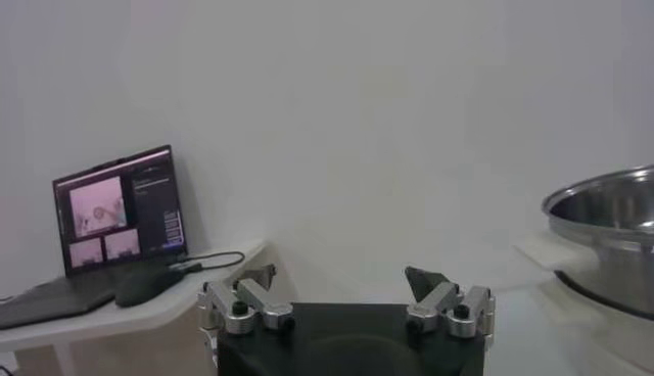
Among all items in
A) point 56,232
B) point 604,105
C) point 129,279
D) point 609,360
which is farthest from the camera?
point 56,232

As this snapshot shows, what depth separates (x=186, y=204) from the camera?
81.5 cm

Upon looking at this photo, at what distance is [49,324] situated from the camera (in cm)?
50.2

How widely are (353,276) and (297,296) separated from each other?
14.0 centimetres

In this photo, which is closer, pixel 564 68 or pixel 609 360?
pixel 609 360

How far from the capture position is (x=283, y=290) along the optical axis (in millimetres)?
772

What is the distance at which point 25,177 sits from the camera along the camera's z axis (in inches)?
36.42

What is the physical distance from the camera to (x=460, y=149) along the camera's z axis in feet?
2.14

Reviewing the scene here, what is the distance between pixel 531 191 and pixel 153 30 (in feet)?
2.96

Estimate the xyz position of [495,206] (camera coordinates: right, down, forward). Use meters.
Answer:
(0.321, 0.033, 0.646)

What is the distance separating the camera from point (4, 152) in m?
0.93

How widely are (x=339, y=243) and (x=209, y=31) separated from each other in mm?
561

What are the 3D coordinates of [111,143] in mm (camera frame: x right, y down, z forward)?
(-555, -117, 852)

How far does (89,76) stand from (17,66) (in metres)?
0.23

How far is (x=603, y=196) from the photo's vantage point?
41.8 cm

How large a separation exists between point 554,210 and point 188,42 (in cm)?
79.5

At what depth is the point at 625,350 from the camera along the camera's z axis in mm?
298

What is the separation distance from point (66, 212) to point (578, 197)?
1.09 metres

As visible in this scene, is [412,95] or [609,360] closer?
[609,360]

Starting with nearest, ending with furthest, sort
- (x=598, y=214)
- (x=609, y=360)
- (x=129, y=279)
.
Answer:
(x=609, y=360) → (x=598, y=214) → (x=129, y=279)

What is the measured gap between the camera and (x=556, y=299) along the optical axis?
1.164ft

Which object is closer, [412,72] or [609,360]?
[609,360]

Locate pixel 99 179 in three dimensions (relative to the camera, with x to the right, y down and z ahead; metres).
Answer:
(-0.575, -0.026, 0.836)
